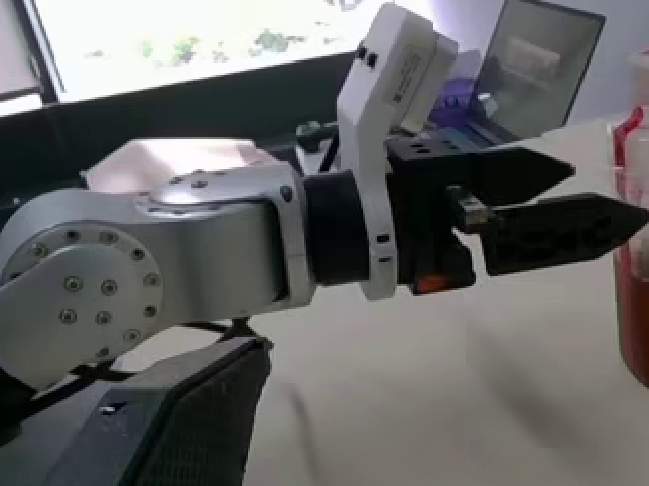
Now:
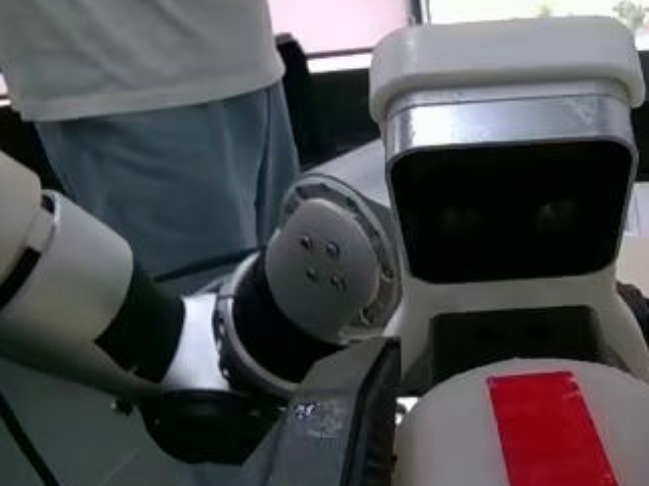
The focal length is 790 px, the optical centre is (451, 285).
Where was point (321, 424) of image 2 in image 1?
on the gripper
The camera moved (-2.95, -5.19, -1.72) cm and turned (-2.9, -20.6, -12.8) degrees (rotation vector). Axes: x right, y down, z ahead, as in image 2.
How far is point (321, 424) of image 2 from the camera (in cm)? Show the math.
Same point in image 1: it moves with the camera, so can't triangulate
Estimated depth ≈ 7.6 cm
